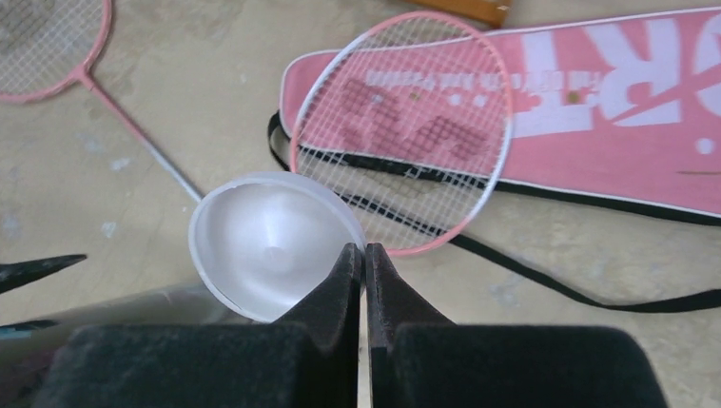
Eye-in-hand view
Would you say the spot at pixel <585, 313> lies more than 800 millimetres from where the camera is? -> no
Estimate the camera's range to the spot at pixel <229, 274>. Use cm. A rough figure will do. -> 16 centimetres
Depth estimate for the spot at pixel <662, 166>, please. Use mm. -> 387 millimetres
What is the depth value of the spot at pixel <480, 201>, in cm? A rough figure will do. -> 39 centimetres
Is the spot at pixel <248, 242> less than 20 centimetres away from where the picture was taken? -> yes
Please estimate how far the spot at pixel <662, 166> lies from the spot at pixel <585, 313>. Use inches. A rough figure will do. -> 6 inches
